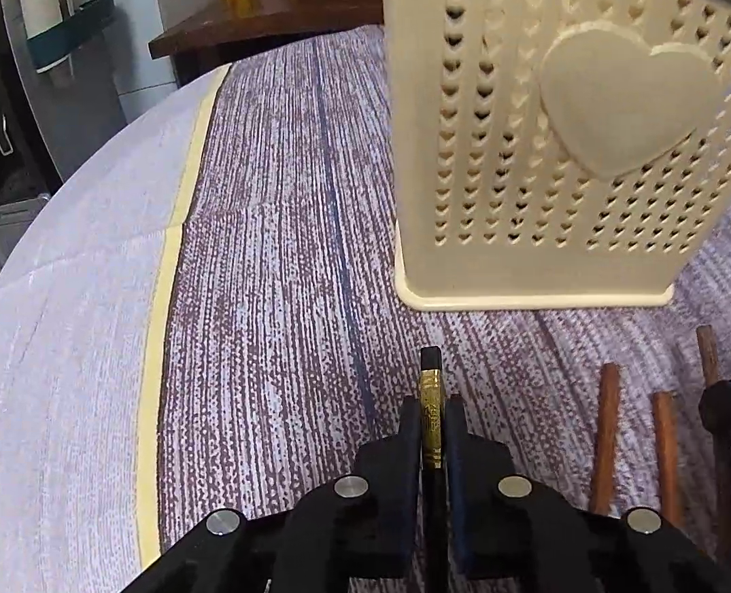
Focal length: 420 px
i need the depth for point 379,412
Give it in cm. 15 centimeters.
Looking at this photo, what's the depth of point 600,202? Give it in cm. Looks like 12 centimeters.
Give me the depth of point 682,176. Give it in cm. The camera is 11 centimeters from point 682,176.
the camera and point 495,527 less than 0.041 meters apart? nope
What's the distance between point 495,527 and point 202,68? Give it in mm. It comes to 819 millimeters.
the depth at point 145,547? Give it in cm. It's 12 centimeters away.
